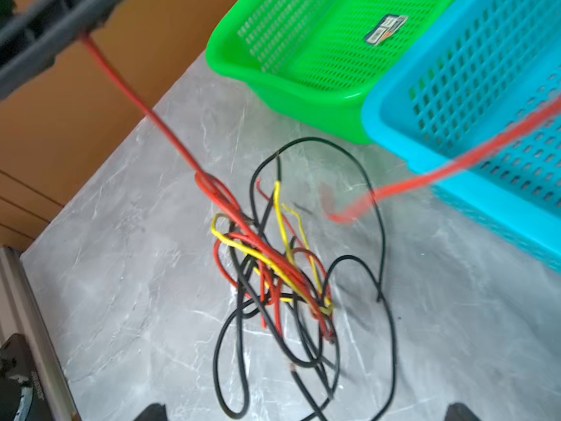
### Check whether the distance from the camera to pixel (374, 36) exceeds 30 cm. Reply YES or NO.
YES

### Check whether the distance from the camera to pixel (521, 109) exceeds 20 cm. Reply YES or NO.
YES

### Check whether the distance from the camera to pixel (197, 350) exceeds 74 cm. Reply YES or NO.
NO

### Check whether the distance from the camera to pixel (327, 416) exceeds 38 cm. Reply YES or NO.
NO

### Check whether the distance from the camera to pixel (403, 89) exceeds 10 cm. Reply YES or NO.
YES

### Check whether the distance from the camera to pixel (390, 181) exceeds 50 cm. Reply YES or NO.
NO

